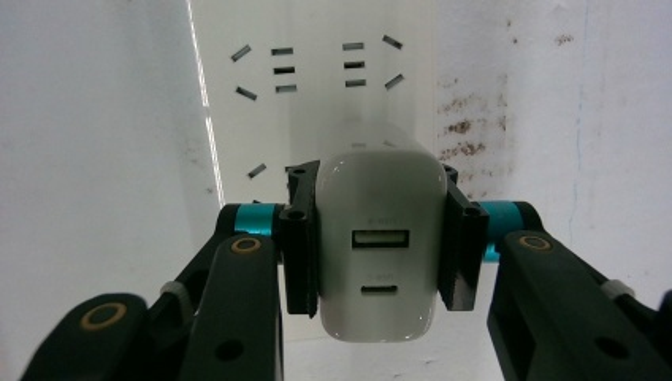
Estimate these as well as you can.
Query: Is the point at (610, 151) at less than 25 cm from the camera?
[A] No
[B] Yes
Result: B
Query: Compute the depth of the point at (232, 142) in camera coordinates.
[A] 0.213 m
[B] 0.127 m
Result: B
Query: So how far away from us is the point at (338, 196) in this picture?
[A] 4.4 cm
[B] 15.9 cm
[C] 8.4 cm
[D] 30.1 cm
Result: C
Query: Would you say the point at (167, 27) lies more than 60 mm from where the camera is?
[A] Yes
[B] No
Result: A
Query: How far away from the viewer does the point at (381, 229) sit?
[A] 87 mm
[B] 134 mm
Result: A
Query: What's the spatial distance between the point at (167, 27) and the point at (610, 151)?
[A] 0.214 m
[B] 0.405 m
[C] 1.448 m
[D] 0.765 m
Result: A
